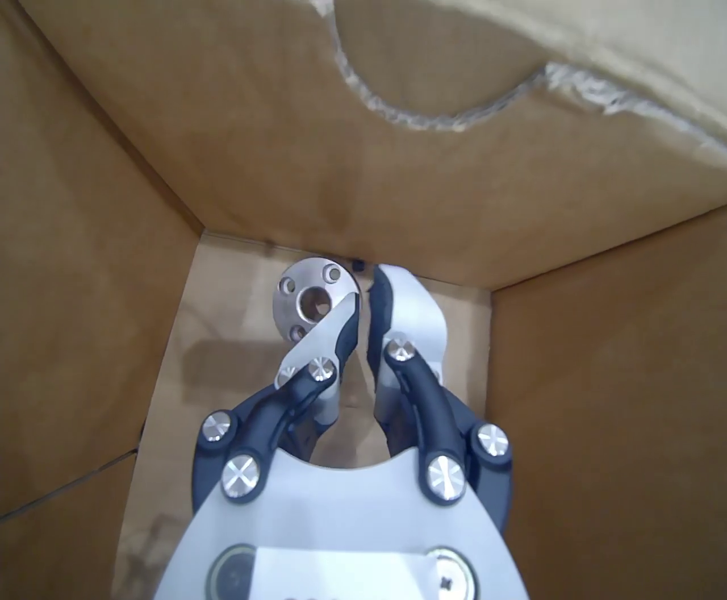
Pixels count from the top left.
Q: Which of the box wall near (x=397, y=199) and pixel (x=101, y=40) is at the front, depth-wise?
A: pixel (x=101, y=40)
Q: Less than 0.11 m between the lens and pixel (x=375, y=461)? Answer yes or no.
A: No.
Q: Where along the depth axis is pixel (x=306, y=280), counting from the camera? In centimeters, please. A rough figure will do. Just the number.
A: 15
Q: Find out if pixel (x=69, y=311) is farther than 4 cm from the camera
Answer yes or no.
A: Yes.
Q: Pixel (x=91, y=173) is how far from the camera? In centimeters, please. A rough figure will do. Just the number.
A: 9
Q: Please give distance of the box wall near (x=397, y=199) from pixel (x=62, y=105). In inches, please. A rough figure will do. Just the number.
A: 5
